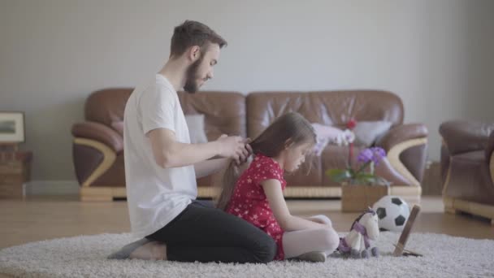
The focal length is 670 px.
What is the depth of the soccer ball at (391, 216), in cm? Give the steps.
Edge pixels: (373, 208), (411, 208)
True size ≈ 19.9 cm
Apparent size = 411 − 373 = 38 px
Depth = focal length × true size / apparent size = 670 × 19.9 / 38 = 350.9 cm
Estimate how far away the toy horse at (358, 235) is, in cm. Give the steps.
Edge pixels: (368, 207), (368, 257)
True size ≈ 19.6 cm
Apparent size = 257 − 207 = 50 px
Depth = focal length × true size / apparent size = 670 × 19.6 / 50 = 262.6 cm
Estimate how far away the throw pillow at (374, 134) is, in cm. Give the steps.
Edge pixels: (353, 129), (390, 128)
True size ≈ 31.9 cm
Apparent size = √((390 − 353)² + (129 − 128)²) = 37 px
Depth = focal length × true size / apparent size = 670 × 31.9 / 37 = 577.6 cm
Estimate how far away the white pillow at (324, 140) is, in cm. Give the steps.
Edge pixels: (319, 123), (319, 155)
True size ≈ 26.9 cm
Apparent size = 155 − 123 = 32 px
Depth = focal length × true size / apparent size = 670 × 26.9 / 32 = 563.2 cm
